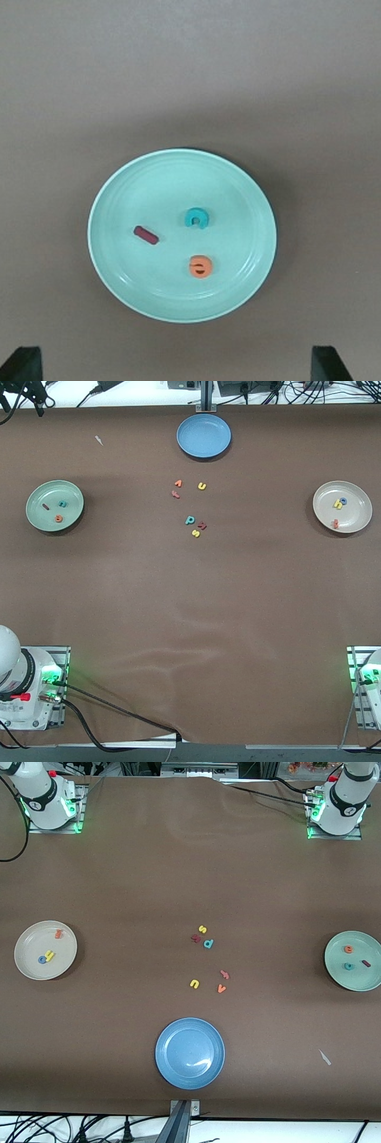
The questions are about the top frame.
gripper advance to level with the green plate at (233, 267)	0.34m
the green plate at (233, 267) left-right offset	right 0.04m
